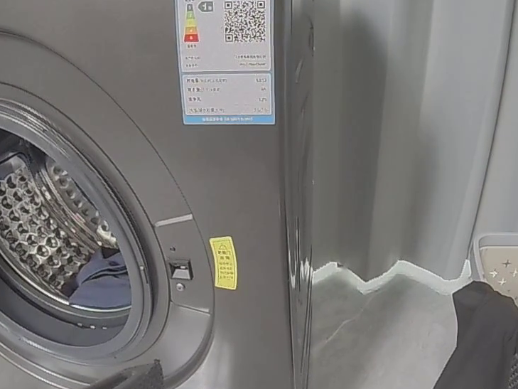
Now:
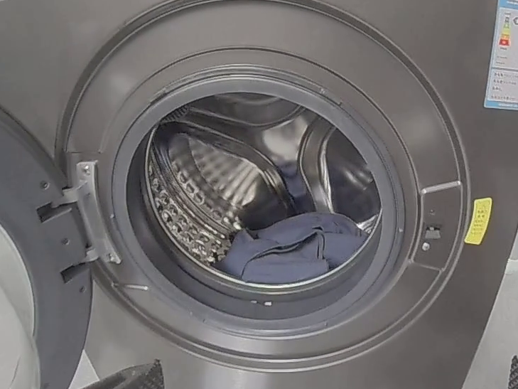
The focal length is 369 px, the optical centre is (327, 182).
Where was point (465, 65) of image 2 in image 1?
[150, 74]
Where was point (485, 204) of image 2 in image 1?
[225, 243]
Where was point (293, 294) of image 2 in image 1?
[107, 320]
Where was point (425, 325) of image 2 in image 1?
[215, 371]
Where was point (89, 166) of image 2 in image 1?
out of view
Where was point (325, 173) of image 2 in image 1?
hidden
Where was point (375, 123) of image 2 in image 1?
[86, 149]
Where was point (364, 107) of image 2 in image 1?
[73, 132]
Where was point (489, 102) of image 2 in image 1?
[190, 117]
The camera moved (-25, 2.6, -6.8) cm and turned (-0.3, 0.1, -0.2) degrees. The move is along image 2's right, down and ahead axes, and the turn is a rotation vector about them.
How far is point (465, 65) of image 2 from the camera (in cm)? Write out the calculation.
Match in image 1: (150, 74)
Lens distortion: too large to triangulate
Depth ≈ 31.0 cm
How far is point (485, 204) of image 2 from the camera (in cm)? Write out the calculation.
Match in image 1: (225, 243)
Lens distortion: too large to triangulate
Depth ≈ 36.7 cm
